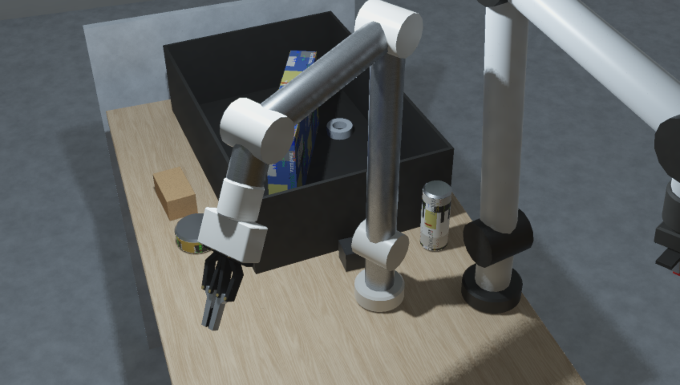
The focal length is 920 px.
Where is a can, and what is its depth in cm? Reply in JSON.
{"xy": [435, 215], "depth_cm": 168.2}
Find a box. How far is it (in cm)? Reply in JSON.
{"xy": [175, 193], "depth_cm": 180.7}
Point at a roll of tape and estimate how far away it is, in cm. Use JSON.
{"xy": [339, 132], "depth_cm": 201.5}
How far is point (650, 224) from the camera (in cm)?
319.2
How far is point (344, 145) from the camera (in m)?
2.01
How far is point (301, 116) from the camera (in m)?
1.23
